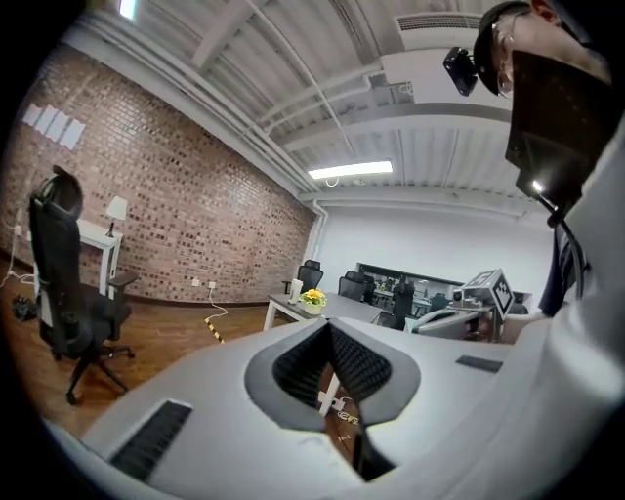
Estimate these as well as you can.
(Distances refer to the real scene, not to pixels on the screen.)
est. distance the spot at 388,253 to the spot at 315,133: 2.3 metres
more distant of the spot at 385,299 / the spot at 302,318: the spot at 385,299
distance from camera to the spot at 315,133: 1.6 metres
